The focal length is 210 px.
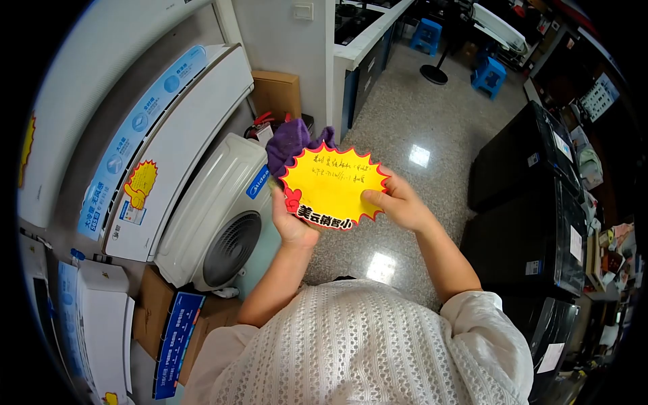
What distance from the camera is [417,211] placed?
26.4cm

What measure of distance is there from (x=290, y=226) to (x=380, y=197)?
0.450 ft

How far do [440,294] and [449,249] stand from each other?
107 mm

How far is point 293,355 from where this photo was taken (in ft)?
0.601

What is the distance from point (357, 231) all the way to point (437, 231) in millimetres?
1087

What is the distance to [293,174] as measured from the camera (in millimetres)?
271

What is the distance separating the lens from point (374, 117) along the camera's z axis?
1.626 meters

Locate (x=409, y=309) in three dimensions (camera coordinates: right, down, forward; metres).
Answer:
(0.100, 0.134, 0.240)

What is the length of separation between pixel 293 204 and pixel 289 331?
0.175 m

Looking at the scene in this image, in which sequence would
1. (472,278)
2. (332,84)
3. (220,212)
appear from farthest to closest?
(332,84)
(220,212)
(472,278)

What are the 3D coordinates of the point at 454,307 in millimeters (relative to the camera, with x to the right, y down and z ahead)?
(177, 147, 246)

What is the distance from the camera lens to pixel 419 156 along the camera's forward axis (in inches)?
59.57

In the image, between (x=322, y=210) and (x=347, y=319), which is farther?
(x=322, y=210)

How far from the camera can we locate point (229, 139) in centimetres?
84.4

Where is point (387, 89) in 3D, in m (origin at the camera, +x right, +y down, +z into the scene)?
(0.502, -1.137, 1.705)

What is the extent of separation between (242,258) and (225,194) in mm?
461

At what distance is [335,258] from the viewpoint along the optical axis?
1320 mm

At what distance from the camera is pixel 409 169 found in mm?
1491

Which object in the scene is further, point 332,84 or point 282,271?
point 332,84

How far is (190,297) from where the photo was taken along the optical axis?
0.614 metres

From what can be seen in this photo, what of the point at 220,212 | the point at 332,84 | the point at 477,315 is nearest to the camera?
the point at 477,315

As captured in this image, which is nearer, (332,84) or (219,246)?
(219,246)

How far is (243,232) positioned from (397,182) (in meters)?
0.892
